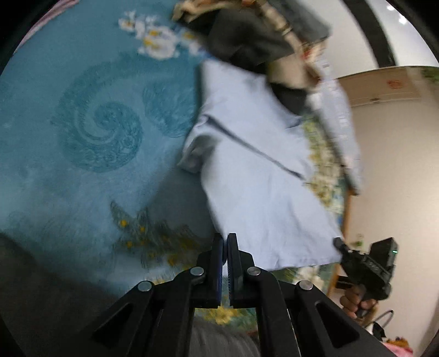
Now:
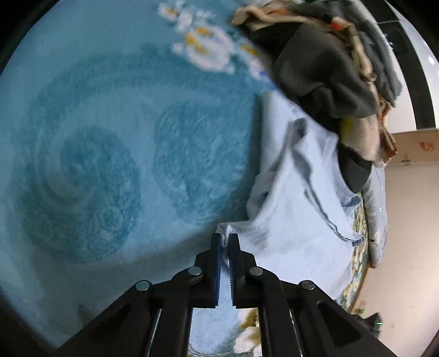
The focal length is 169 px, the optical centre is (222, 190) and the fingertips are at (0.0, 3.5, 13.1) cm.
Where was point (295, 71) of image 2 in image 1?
[221, 42]
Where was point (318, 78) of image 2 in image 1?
[239, 41]
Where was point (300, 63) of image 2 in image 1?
[224, 35]
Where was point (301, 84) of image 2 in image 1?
[227, 49]
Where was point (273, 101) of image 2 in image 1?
[206, 67]
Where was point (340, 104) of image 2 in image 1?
[261, 54]
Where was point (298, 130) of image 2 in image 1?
[226, 80]
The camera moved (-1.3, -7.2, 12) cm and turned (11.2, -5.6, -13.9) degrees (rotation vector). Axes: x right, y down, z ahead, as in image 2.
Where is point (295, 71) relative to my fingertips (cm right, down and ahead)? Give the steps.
Match in image 1: (221, 42)
Lens distortion: too large to triangulate
Depth by eye ≈ 18.2 cm
Right of the camera ≈ 10.5 cm
Down from the camera ≈ -17.1 cm
Offset = (right, down, depth) - fingertips = (10.5, -17.1, 18.2) - (0.0, 3.5, 13.1) = (10.5, -20.6, 5.1) cm
Between the fingers? no
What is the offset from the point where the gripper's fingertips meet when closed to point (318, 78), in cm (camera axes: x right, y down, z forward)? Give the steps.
Match in image 1: (239, 41)
Lens distortion: too large to triangulate
Depth by eye ≈ 17.5 cm
Right of the camera ≈ 13.8 cm
Down from the camera ≈ -16.3 cm
Offset = (right, down, depth) - fingertips = (13.8, -16.3, 17.5) - (0.0, 3.5, 13.1) = (13.8, -19.8, 4.4) cm
Between the fingers? no
